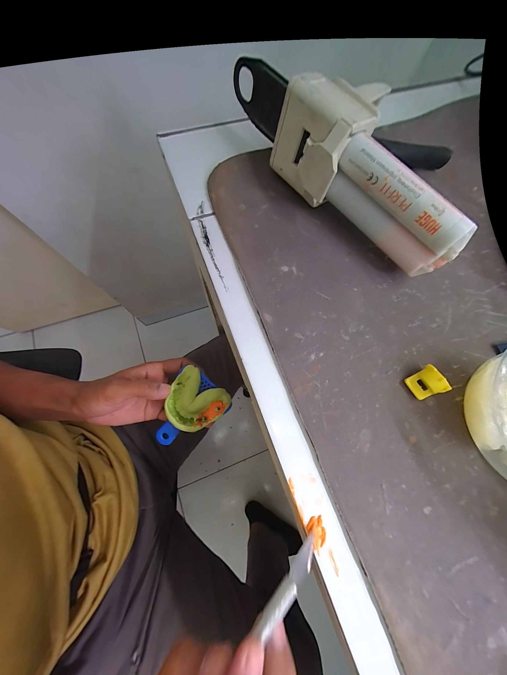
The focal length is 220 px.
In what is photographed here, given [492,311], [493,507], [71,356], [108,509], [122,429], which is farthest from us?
[122,429]

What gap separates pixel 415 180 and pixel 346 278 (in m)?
0.069

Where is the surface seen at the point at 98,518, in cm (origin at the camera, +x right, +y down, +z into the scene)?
(-20.8, 24.4, 29.6)

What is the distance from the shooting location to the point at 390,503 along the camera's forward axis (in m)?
0.133

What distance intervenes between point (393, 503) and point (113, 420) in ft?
0.949

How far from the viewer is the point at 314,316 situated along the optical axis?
16.4 cm

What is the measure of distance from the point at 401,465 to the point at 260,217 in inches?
8.23

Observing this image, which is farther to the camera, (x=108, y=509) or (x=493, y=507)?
(x=108, y=509)

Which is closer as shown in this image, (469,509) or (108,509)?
(469,509)

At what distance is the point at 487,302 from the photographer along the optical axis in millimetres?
174

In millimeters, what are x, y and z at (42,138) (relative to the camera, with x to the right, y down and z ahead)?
(-283, -267, 294)

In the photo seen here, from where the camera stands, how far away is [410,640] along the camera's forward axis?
0.378 feet

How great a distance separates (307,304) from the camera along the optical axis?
167 mm

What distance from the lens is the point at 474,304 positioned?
17.3cm

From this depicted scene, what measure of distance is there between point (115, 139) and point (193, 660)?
0.434m

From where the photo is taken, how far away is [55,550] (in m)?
0.229

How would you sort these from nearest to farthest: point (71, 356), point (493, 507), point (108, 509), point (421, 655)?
point (421, 655)
point (493, 507)
point (108, 509)
point (71, 356)

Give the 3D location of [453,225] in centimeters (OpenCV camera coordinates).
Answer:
(11.8, -6.7, 13.0)

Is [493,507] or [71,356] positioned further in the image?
[71,356]

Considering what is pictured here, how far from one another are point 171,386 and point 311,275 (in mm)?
190

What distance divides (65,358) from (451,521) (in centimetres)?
46.4

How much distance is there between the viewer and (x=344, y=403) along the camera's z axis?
14.8cm

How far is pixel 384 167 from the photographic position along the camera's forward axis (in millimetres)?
139
